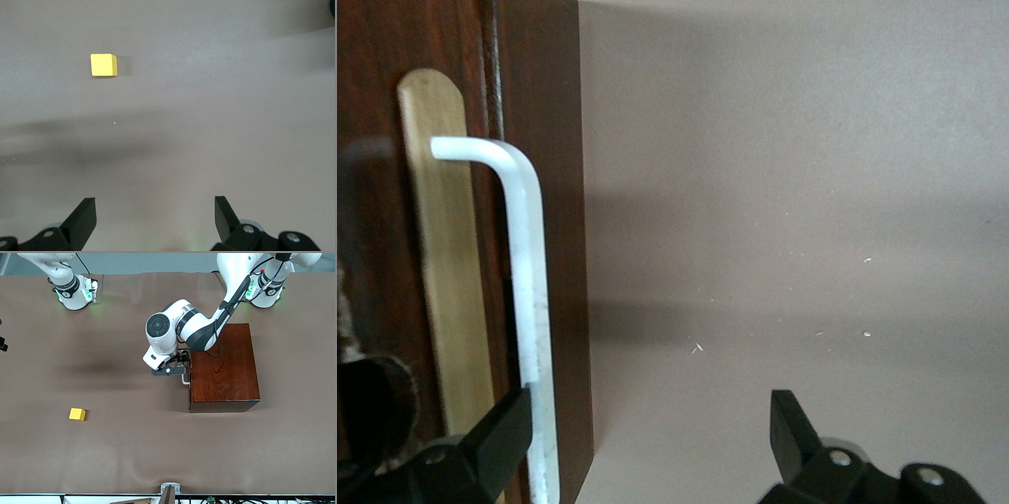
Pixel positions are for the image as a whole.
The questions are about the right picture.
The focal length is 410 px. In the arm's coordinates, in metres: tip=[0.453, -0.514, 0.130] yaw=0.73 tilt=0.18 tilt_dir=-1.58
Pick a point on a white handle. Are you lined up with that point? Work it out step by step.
White handle: pixel (534, 348)
Where the gripper would land: (684, 300)
Gap right in the picture ~ -0.038 m
Gap up in the picture ~ 0.034 m (as if seen from straight overhead; perspective puts the point's pixel below the landing spot)
Picture right, in the arm's axes = (cos(yaw), sin(yaw)) = (cos(0.73), sin(0.73)) = (0.745, 0.667)
Picture up, in the arm's axes = (-sin(yaw), cos(yaw)) = (-0.667, 0.745)
Move = gap right * picture right + gap up * picture up = -0.038 * (0.745, 0.667) + 0.034 * (-0.667, 0.745) = (-0.051, 0.000) m
Target = tip + move = (0.453, -0.514) + (-0.051, 0.000) = (0.402, -0.514) m
Length of the move = sqrt((-0.051)**2 + 0.000**2) = 0.051 m
Lined up (within 0.02 m)? 0.051 >= 0.02, so no
